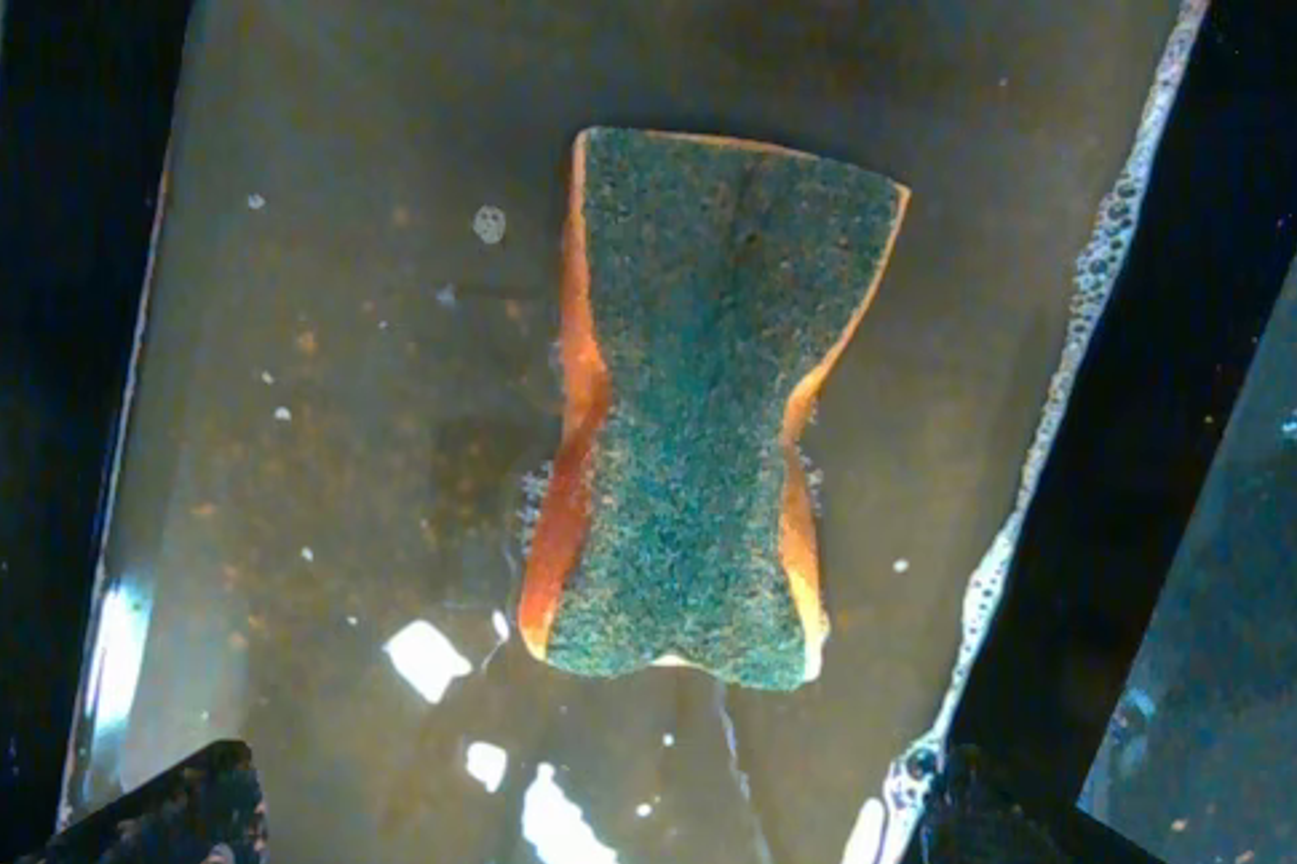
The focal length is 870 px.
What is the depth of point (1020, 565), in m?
0.167
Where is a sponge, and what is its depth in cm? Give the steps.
Pixel: (731, 231)
Edge pixels: (682, 665), (744, 141)
Apparent size = √((744 − 682)² + (665 − 141)²) = 528 px
Actual size ≈ 8.4 cm
Distance = focal length × actual size ÷ apparent size = 870 × 8.4 ÷ 528 = 13.8 cm
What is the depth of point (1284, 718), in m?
0.176
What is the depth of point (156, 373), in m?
0.164
